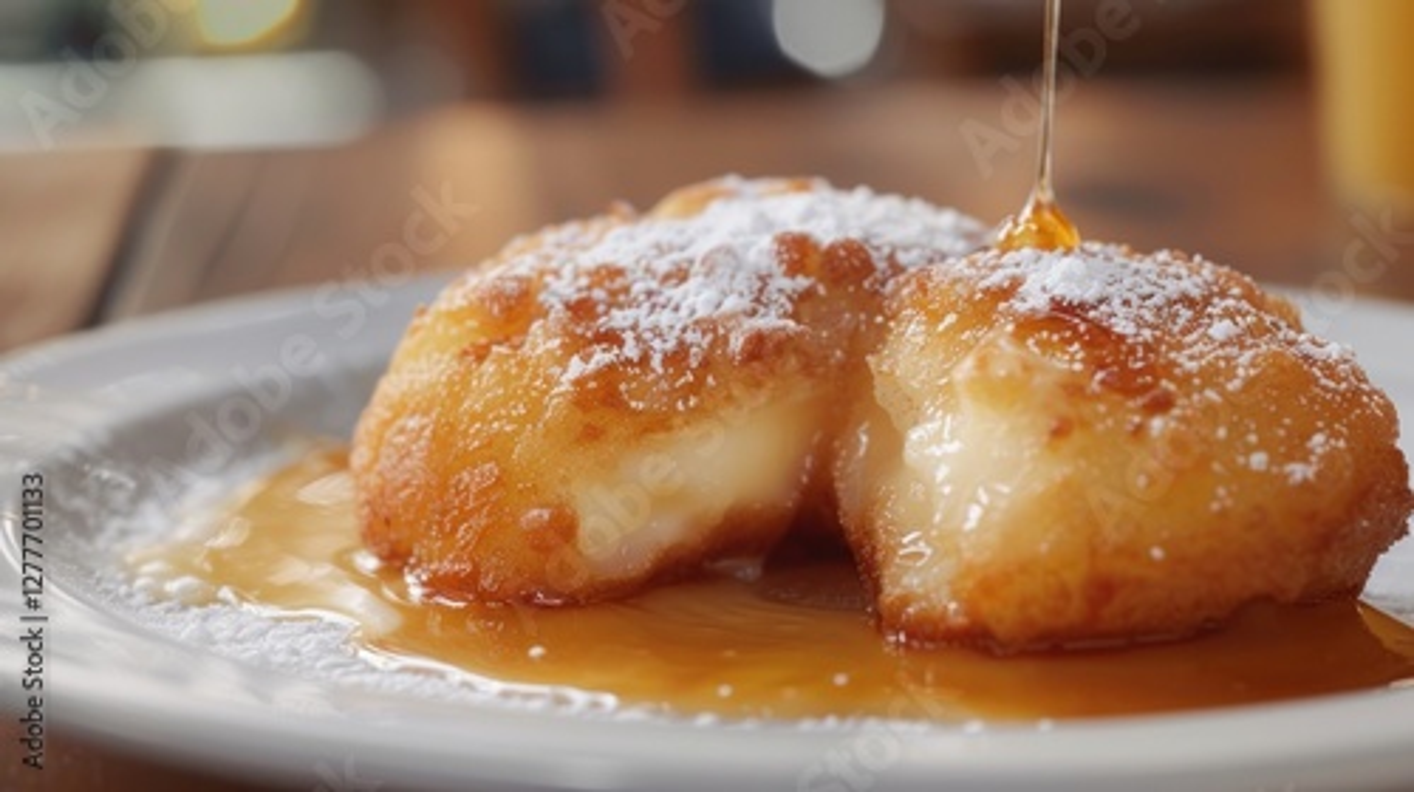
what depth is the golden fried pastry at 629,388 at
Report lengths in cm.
Approx. 33.2 centimetres.
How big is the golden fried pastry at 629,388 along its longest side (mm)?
Approx. 76 millimetres.
